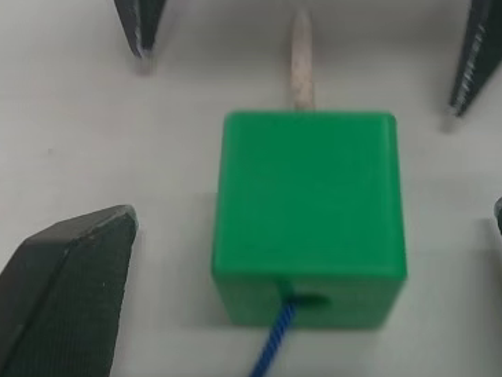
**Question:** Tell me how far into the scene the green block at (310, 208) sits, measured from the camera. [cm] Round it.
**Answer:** That's 8cm.

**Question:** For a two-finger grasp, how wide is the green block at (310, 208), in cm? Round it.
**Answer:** 3cm, roughly.

